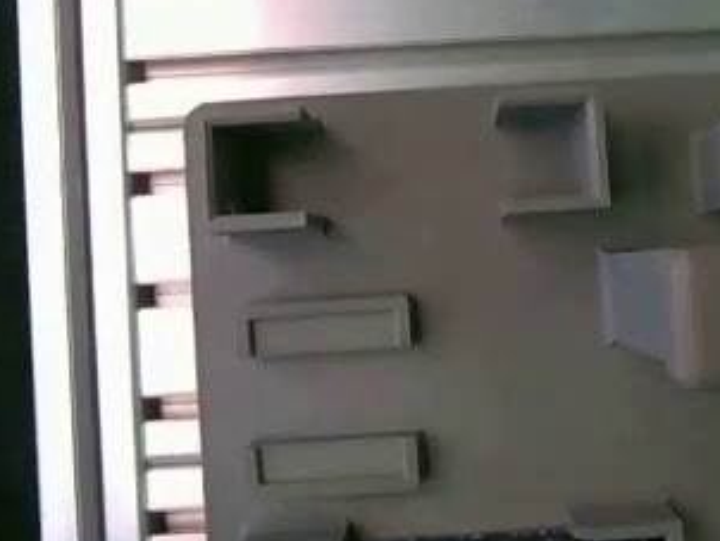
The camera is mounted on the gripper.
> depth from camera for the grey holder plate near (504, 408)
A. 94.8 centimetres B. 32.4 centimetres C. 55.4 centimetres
B
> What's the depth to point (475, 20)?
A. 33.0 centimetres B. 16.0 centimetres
A
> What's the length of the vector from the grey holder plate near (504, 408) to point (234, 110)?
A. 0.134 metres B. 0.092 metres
A
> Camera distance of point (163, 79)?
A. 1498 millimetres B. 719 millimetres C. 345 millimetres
C
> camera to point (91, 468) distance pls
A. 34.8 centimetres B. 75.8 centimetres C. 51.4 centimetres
A
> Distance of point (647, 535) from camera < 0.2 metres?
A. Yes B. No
B
